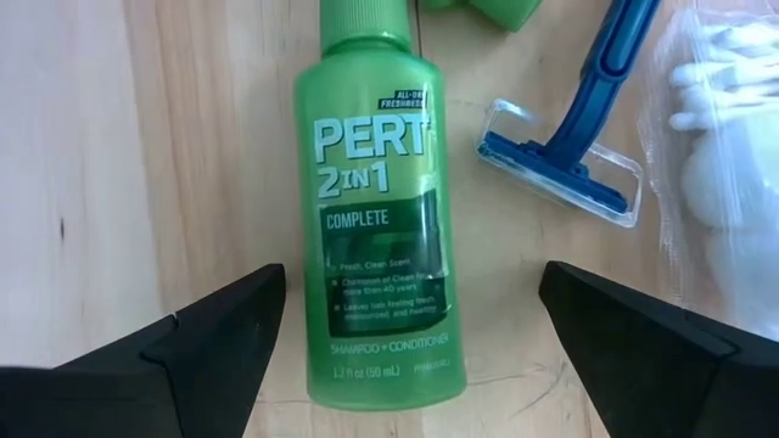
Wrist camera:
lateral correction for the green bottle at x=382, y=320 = left
